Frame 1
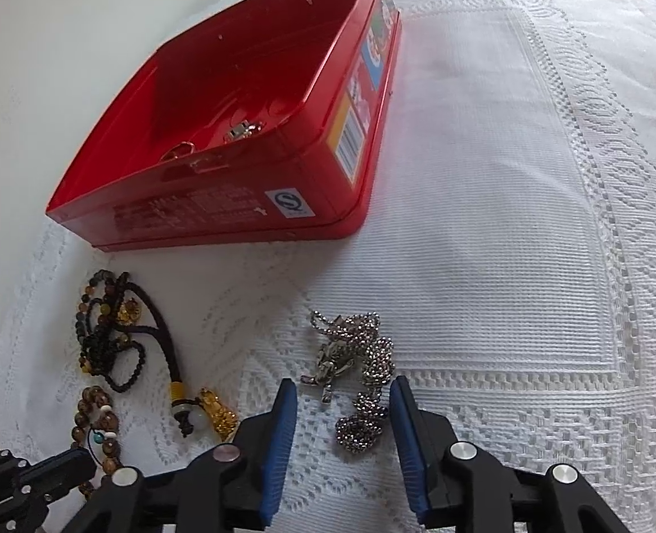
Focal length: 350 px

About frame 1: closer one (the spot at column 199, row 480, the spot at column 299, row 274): the spot at column 199, row 480
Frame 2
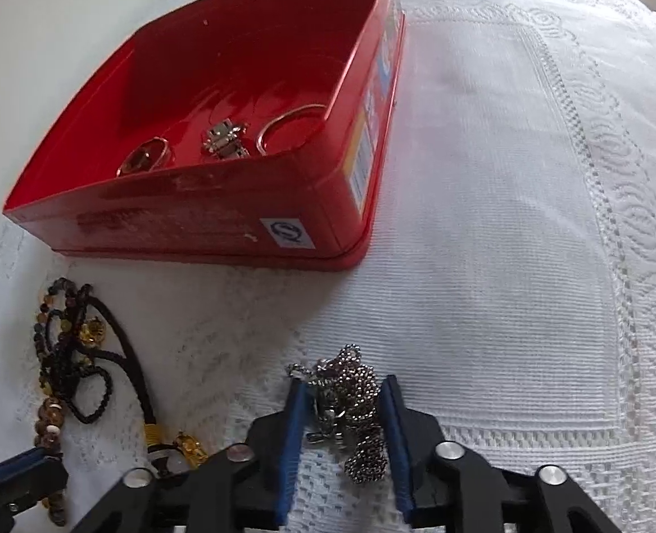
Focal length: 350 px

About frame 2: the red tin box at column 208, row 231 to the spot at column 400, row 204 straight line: 8cm
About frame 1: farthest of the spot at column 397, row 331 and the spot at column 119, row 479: the spot at column 397, row 331
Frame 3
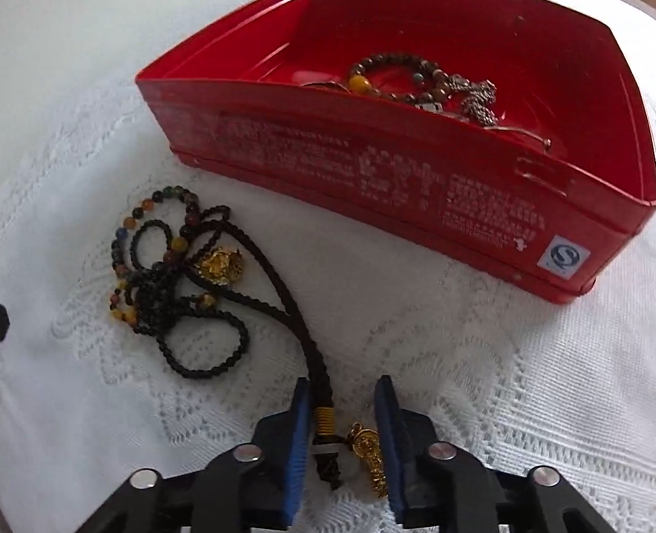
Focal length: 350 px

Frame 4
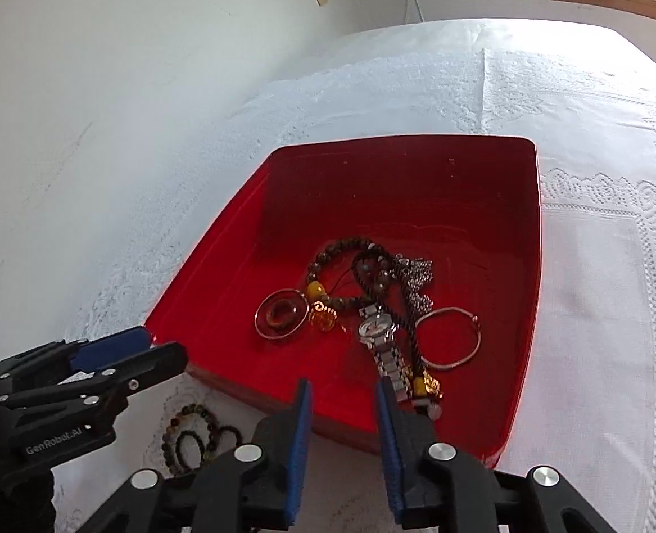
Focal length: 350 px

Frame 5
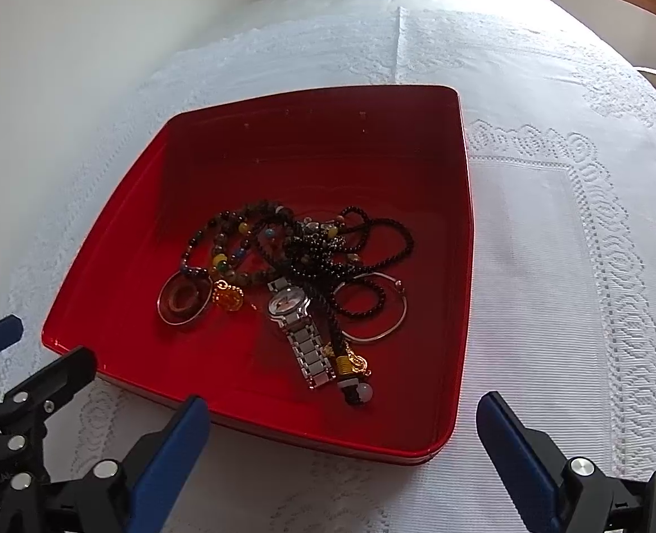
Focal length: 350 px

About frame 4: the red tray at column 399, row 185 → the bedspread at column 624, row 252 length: 21cm
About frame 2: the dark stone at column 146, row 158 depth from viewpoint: 22cm
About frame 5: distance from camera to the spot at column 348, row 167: 28cm
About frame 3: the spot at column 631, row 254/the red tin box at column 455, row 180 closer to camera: the red tin box at column 455, row 180
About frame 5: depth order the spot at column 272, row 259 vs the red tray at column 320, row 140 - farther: the red tray at column 320, row 140
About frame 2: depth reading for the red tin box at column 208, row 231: 13cm
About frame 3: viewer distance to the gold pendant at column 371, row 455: 10cm
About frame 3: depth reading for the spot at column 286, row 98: 12cm
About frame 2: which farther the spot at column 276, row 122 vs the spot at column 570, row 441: the spot at column 276, row 122
